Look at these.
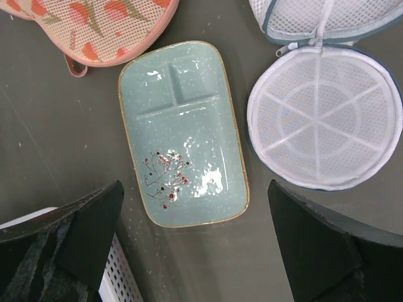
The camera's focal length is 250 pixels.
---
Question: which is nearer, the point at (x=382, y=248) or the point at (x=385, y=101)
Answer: the point at (x=382, y=248)

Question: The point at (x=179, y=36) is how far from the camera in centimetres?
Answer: 31.4 centimetres

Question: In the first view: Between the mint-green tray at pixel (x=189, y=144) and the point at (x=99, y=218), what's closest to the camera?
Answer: the point at (x=99, y=218)

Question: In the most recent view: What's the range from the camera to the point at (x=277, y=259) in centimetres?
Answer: 31.5 centimetres

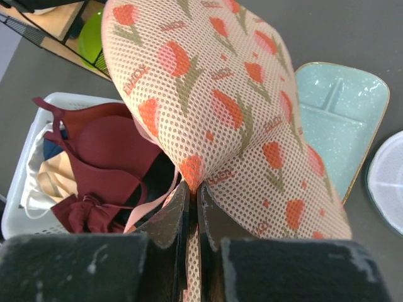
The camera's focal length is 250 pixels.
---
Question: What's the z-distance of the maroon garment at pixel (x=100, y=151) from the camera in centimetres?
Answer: 32.2 centimetres

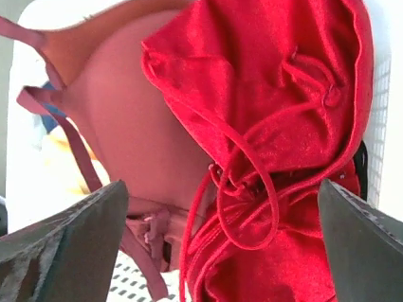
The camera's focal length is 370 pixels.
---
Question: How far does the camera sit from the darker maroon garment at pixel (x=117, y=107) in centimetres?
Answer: 24.2 centimetres

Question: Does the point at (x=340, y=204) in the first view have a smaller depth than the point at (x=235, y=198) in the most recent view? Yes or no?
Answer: no

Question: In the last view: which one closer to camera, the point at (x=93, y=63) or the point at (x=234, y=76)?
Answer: the point at (x=234, y=76)

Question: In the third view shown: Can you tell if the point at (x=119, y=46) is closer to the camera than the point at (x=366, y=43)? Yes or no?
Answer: no

